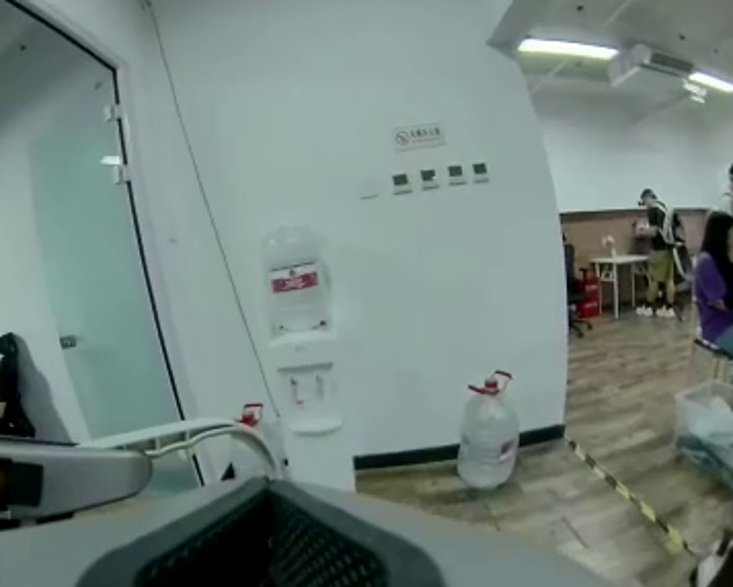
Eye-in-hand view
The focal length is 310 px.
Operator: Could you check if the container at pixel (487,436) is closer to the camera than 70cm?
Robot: nope
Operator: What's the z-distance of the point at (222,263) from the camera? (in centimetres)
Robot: 138.7cm from the camera.
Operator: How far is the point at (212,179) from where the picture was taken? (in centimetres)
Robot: The camera is 135.8cm from the point at (212,179).
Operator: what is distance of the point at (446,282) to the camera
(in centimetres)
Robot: It's about 148.7cm away.
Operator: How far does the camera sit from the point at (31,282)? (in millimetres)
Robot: Looks like 1217mm.
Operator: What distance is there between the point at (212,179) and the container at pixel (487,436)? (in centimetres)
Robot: They're about 174.2cm apart.
